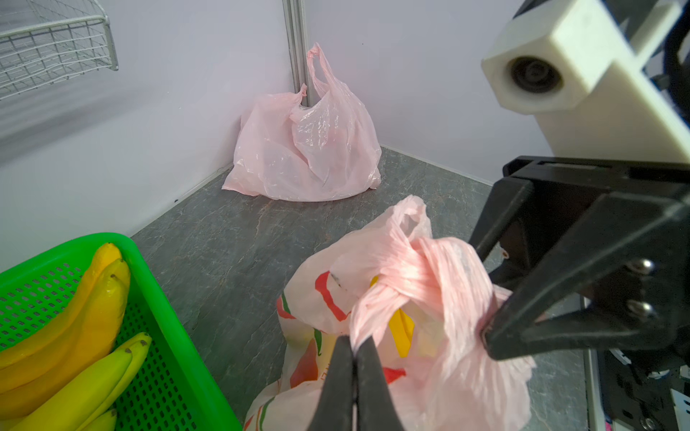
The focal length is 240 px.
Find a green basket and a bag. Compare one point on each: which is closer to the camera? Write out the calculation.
Green basket: at (173, 397), depth ≈ 28.4 cm
Bag: at (307, 153), depth ≈ 51.9 cm
Comparison: 28.4 < 51.9
Answer: green basket
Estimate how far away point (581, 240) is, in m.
0.09
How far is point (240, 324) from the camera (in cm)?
34.3
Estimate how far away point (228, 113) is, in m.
0.55
